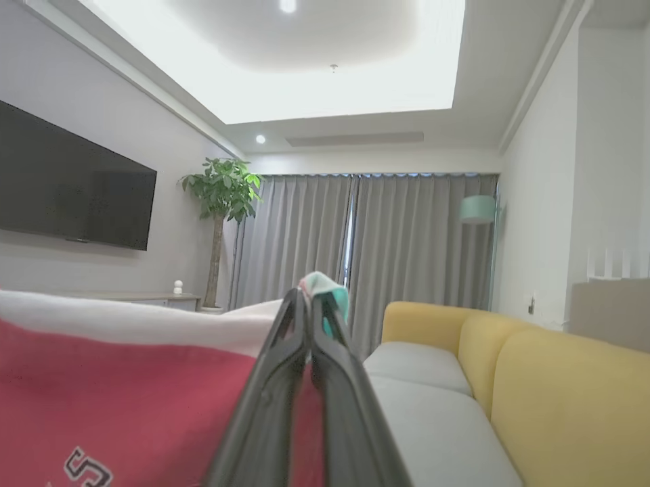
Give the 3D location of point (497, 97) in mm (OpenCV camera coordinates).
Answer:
(1340, -1135, 2735)

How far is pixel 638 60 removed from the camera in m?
1.621

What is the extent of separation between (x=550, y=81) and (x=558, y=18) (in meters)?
0.333

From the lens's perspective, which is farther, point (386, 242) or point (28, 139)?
point (386, 242)

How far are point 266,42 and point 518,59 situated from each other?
5.768 feet

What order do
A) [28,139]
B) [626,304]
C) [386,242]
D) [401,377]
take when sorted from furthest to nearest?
[386,242] → [28,139] → [401,377] → [626,304]

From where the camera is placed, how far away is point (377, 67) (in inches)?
107.52

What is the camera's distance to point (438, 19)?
2.175 metres

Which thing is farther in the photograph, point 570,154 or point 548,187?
point 548,187

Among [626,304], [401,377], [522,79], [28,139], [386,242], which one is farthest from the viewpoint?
[386,242]

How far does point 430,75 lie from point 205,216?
246.0cm

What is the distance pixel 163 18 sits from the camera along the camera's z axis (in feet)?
7.846

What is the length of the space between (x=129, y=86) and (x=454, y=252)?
3.346 metres

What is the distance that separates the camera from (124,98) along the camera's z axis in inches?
104.56

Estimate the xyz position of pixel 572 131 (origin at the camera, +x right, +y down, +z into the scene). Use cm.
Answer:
(120.2, -54.3, 170.3)

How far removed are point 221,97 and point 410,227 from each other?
91.83 inches

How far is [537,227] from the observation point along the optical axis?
6.915ft

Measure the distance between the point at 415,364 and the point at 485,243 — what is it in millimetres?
2094

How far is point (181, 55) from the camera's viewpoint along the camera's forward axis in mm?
2759

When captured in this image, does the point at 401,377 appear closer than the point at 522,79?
Yes

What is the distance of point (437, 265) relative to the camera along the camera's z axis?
355.5 cm

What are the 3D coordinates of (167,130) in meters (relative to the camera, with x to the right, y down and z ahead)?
(-1.464, -1.054, 3.095)

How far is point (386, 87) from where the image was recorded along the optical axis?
9.709 feet
